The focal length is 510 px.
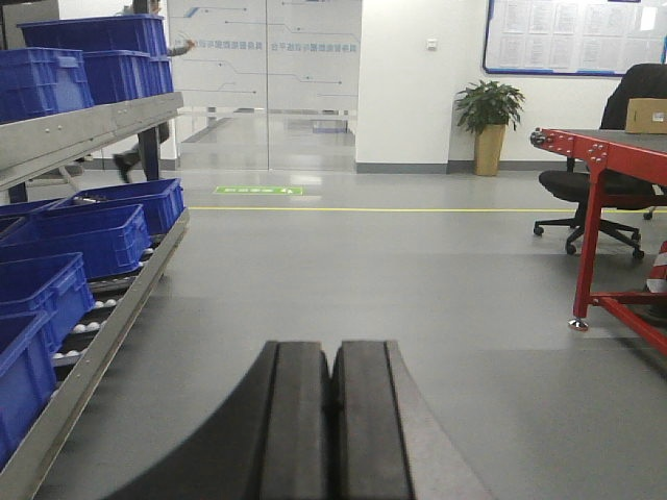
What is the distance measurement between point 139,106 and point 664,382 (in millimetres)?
2006

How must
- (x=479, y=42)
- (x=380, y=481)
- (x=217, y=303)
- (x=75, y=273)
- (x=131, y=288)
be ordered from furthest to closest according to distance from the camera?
(x=479, y=42) → (x=217, y=303) → (x=131, y=288) → (x=75, y=273) → (x=380, y=481)

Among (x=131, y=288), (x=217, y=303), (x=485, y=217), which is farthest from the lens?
(x=485, y=217)

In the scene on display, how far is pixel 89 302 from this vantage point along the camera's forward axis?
1.472 m

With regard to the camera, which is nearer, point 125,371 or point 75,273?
point 75,273

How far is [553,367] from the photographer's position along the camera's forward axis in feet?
6.140

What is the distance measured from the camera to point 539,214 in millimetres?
3867

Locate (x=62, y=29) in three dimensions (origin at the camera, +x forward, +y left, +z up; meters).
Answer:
(1.885, 0.952, 0.725)

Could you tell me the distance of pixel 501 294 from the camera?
97.12 inches

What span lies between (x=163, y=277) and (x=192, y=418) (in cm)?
114.9

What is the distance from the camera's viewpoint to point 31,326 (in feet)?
3.373

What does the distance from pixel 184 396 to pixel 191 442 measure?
171.9 cm

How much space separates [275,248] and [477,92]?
308.8 cm

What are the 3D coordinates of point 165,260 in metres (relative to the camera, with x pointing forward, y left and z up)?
(1.982, 0.607, -0.127)

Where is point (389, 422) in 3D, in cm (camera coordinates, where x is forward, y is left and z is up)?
(8.7, -1.1, -3.3)

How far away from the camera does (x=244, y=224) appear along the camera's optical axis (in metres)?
3.492

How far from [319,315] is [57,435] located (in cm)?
130.6

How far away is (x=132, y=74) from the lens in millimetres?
1659

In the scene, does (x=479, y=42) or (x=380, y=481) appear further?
(x=479, y=42)

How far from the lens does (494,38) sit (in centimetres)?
523.9

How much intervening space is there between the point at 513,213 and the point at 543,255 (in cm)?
94.8

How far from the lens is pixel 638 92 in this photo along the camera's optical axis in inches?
122.95

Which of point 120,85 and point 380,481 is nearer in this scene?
point 380,481
